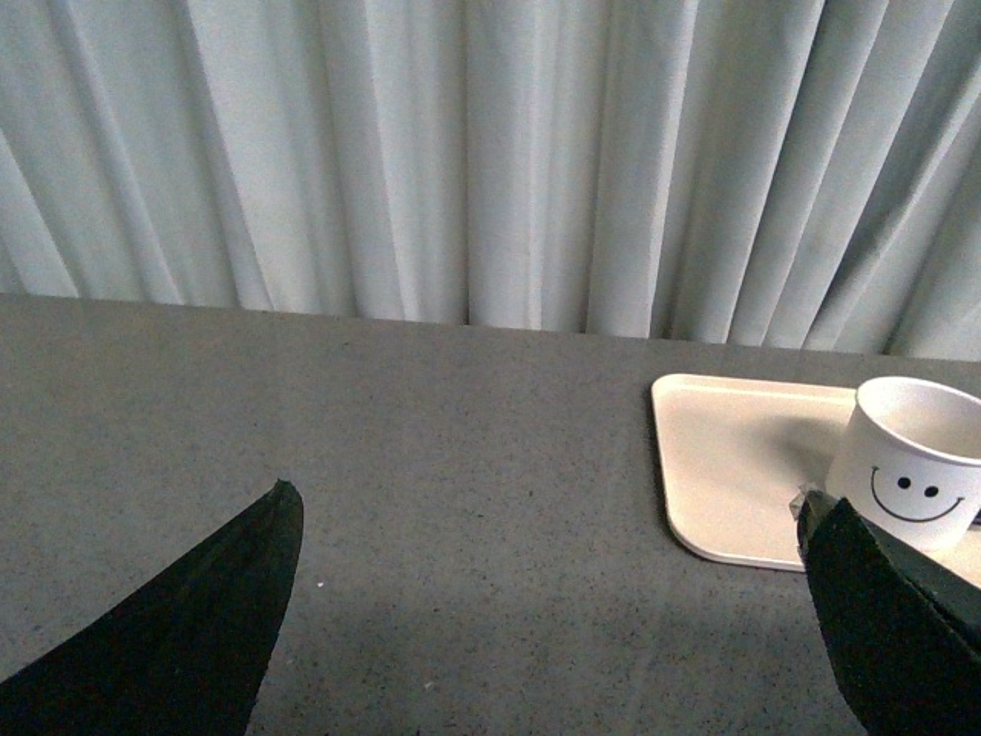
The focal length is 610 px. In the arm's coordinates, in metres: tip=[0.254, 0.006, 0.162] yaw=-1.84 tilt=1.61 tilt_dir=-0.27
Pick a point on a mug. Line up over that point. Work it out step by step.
Mug: pixel (908, 459)
Going straight down, the gripper lands: below the image
Error right in the image ≈ 0.241 m
Error up in the image ≈ 0.210 m
Image right, in the arm's axes = (cos(yaw), sin(yaw)) = (cos(-1.84), sin(-1.84)) = (-0.266, -0.964)
Image up, in the arm's axes = (-sin(yaw), cos(yaw)) = (0.964, -0.266)
Move = error right · image right + error up · image up = 0.241 · (-0.266, -0.964) + 0.210 · (0.964, -0.266) = (0.138, -0.288) m
Goal = tip + move = (0.254, 0.006) + (0.138, -0.288) = (0.392, -0.282) m
Length of the move = √(0.138² + (-0.288)²) = 0.319 m
Lined up already (within 0.02 m)? 0.319 ≥ 0.02, so no
